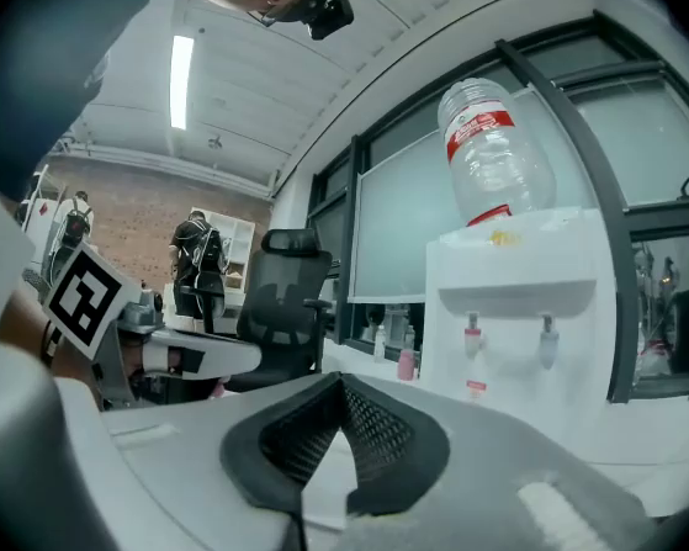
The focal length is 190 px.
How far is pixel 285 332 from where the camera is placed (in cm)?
95.7

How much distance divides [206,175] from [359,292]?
9.702ft

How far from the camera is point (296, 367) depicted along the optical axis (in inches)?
22.18

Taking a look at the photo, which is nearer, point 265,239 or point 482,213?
point 482,213

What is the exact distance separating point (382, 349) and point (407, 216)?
2.967ft

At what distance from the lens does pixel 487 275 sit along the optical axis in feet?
0.79

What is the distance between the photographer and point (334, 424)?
87 millimetres

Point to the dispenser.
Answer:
(521, 306)

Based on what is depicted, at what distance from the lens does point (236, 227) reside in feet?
8.56

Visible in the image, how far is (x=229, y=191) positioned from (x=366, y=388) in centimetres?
364.0

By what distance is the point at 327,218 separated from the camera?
2.16m

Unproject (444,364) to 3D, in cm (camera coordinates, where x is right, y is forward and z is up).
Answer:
(17.9, 28.9, -15.7)

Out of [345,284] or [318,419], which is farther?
[345,284]

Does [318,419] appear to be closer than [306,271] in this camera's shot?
Yes

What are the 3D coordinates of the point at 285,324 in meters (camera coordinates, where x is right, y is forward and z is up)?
(-0.322, 0.965, -0.268)

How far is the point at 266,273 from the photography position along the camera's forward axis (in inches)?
41.83

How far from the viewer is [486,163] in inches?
11.49

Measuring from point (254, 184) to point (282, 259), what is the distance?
2.33 metres
